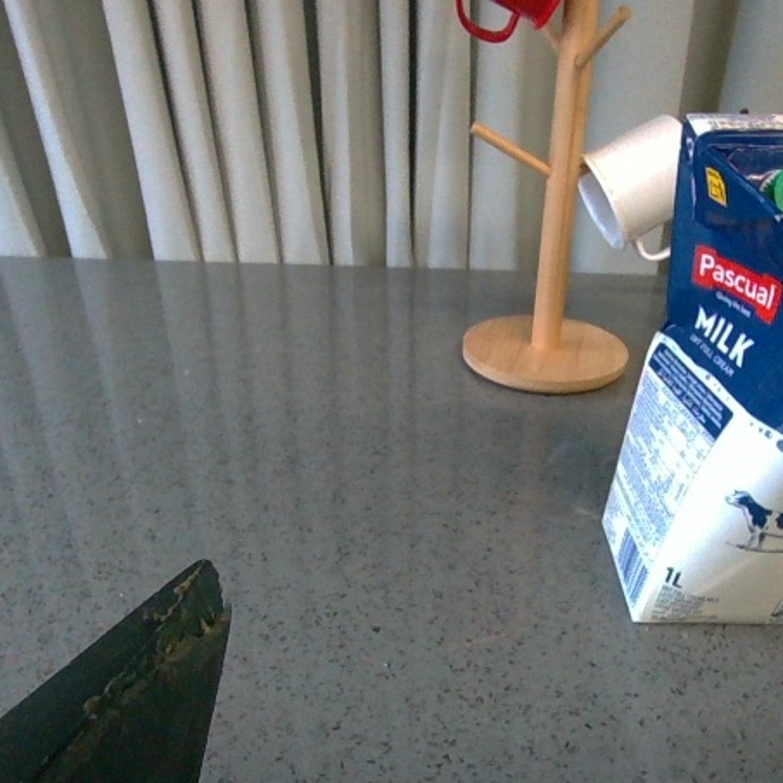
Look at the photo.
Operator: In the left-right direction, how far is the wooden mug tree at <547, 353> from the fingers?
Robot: 7.5 cm to the right
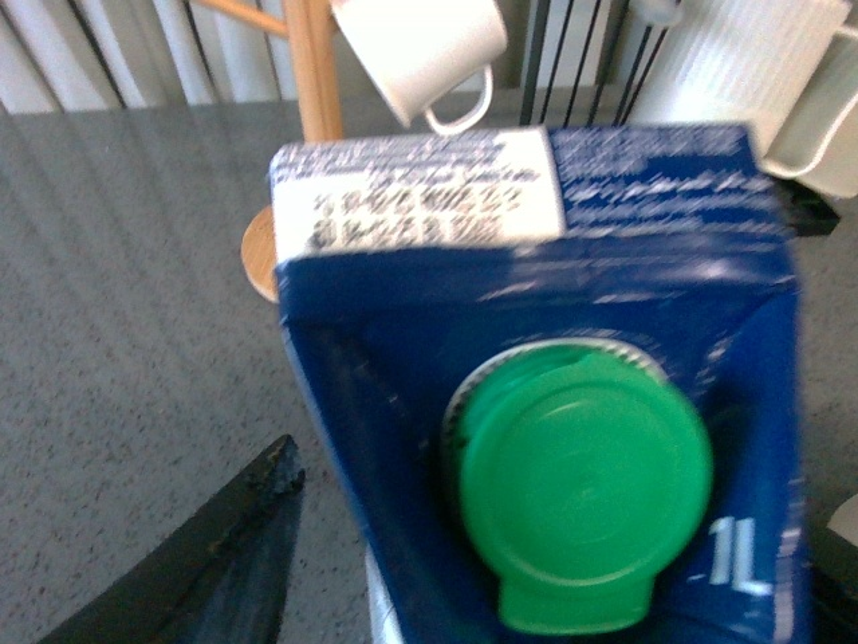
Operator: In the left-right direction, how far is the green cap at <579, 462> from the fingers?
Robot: 0.7 cm to the right
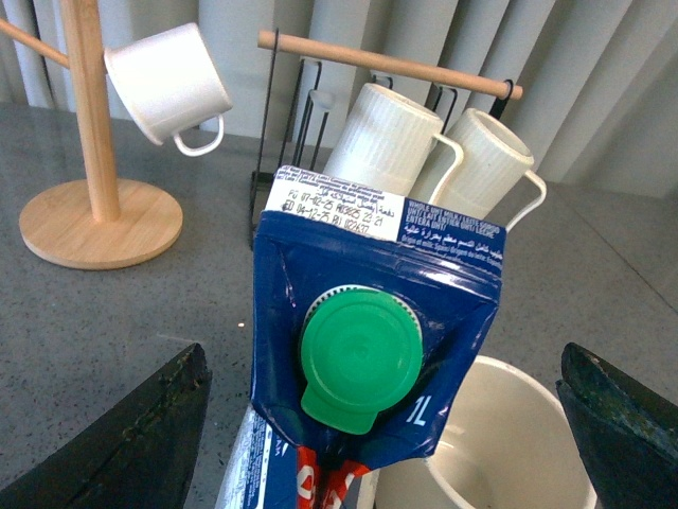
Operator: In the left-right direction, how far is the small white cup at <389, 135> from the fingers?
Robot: 3.1 cm to the right
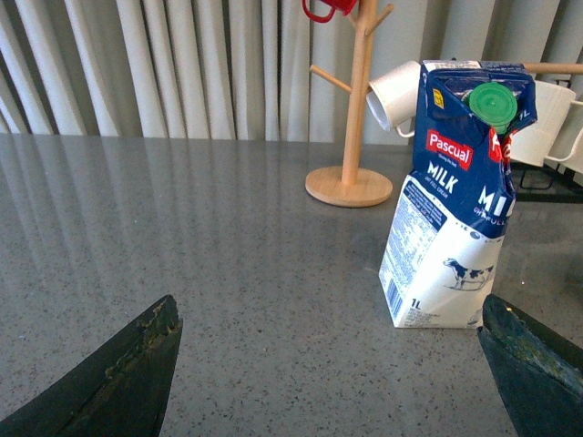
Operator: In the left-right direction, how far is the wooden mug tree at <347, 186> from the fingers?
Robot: 7.3 cm to the right
